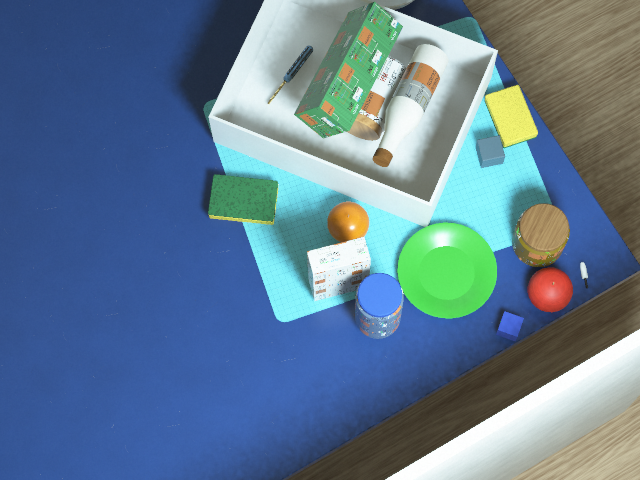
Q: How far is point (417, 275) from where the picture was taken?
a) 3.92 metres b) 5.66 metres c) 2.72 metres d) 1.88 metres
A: c
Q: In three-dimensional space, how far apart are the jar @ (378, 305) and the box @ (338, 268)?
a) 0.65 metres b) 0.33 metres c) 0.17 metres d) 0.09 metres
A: d
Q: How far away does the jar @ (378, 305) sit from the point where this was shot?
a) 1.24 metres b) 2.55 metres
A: b
